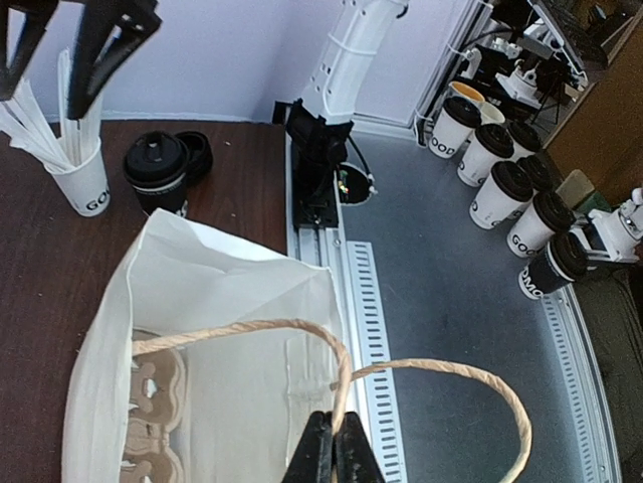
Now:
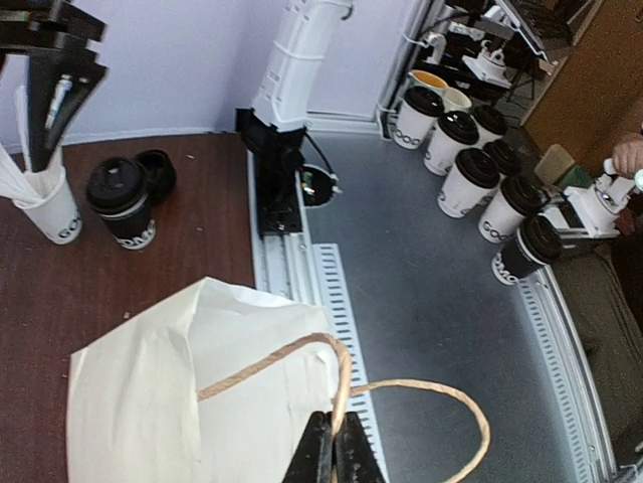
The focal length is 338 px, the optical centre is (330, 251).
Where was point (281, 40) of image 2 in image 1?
[336, 33]
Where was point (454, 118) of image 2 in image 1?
[491, 130]
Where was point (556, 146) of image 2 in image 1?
[577, 171]
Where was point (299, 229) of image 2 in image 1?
[335, 225]
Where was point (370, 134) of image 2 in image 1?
[406, 140]
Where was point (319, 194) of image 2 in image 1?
[354, 193]
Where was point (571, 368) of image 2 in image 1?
[587, 386]
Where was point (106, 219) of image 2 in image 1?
[141, 193]
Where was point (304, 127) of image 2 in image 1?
[351, 122]
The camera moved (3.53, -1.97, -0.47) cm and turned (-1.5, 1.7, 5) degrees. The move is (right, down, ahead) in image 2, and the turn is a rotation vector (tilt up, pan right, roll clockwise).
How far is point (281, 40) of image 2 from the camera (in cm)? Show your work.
Same point in image 1: (336, 33)
Lens distortion: too large to triangulate
Estimated depth ~ 34.1 cm
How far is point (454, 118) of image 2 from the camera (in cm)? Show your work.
Same point in image 1: (491, 130)
Lens distortion: too large to triangulate
Estimated depth ~ 58.5 cm
